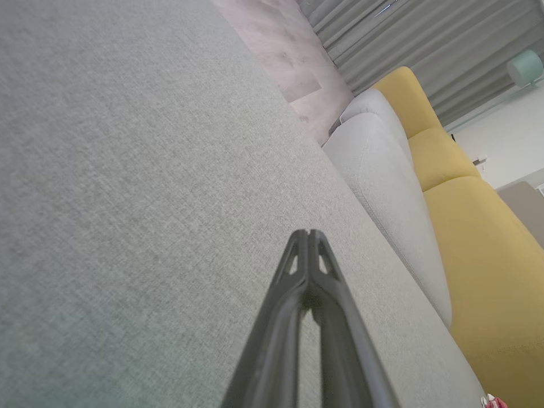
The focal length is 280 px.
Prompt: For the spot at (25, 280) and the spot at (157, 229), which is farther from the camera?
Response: The more distant is the spot at (157, 229).

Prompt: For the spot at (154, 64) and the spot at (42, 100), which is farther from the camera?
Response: The more distant is the spot at (154, 64).

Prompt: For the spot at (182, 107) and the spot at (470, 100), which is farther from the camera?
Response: The more distant is the spot at (470, 100).

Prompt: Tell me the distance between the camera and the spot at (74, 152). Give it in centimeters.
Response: Close to 14.0 cm.

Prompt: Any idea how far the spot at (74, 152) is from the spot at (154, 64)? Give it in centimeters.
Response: It comes to 10.5 cm.

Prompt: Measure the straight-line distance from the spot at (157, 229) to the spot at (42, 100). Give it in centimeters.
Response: ~8.0 cm

